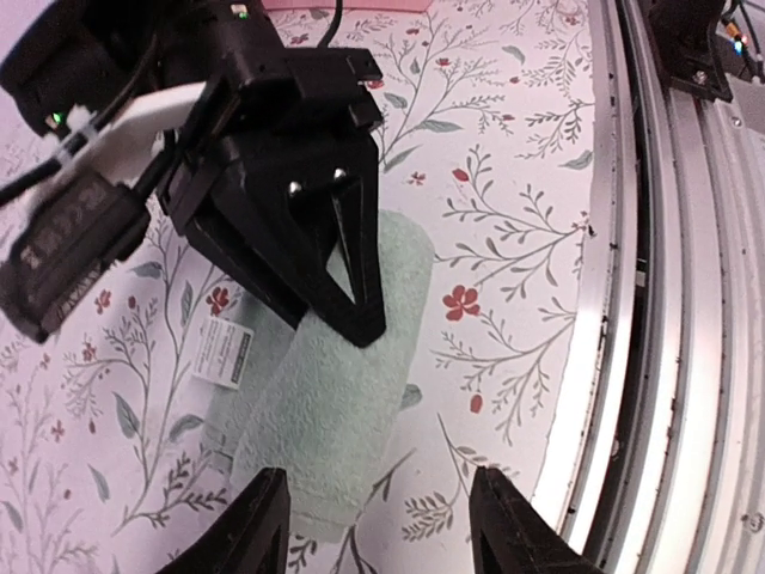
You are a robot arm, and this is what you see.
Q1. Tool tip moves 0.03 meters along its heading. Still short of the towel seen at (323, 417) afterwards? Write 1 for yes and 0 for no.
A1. 1

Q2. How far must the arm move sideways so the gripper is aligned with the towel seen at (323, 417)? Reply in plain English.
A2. Probably 0.020 meters left.

